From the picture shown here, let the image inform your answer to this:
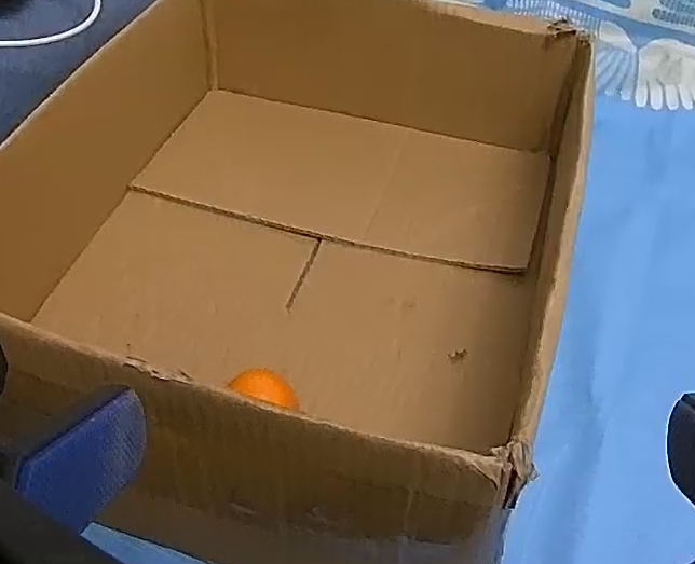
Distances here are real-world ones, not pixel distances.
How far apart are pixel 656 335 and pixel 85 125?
1.208ft

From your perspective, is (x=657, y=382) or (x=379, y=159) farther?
(x=379, y=159)

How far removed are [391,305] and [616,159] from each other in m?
0.256

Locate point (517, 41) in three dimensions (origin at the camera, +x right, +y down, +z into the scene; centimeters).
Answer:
(11.1, -15.7, 50.6)

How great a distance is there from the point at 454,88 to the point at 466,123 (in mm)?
29

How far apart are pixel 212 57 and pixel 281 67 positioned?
0.183 feet

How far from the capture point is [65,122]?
437 millimetres

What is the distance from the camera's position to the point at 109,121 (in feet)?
1.581

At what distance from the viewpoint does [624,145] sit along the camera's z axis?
0.612 m

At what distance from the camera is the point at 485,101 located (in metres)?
0.545

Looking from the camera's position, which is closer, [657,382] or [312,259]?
[657,382]

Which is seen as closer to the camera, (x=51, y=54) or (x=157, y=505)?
(x=157, y=505)

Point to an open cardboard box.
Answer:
(555, 239)

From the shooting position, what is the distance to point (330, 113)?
1.933 ft

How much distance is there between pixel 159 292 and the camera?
1.514ft

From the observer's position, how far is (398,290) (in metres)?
0.468

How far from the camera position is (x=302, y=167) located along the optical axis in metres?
0.547

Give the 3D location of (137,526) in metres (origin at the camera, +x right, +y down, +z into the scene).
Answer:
(-0.102, 0.119, 0.371)
